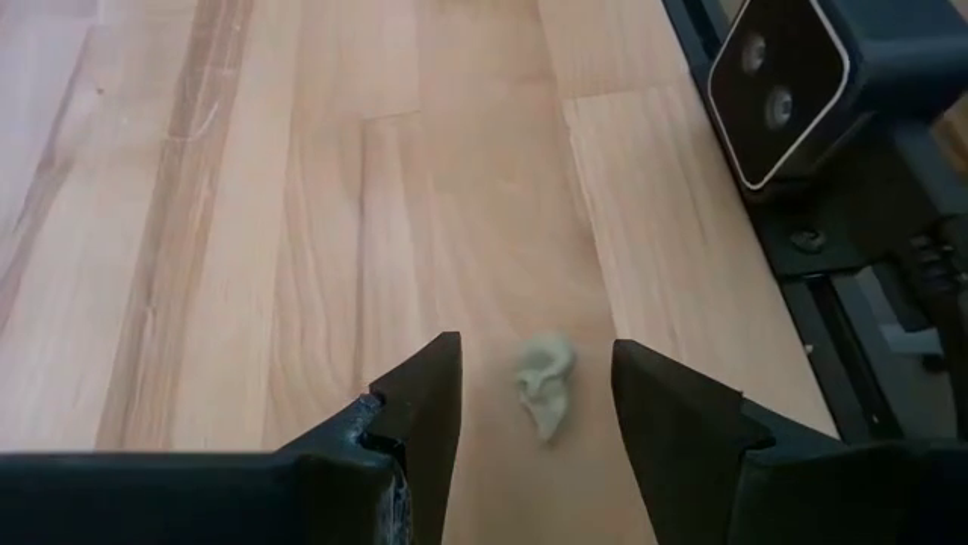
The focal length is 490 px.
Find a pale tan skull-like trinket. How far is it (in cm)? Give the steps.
Pixel: (546, 383)
Edge pixels: (538, 434), (549, 336)
Apparent size = √((549 − 538)² + (434 − 336)²) = 99 px
True size ≈ 2.4 cm
Distance from the camera = focal length × true size / apparent size = 490 × 2.4 / 99 = 11.9 cm
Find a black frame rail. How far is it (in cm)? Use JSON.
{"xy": [862, 303], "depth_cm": 12.0}
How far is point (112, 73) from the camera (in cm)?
19.4
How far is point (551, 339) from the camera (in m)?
0.13
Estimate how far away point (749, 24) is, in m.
0.12
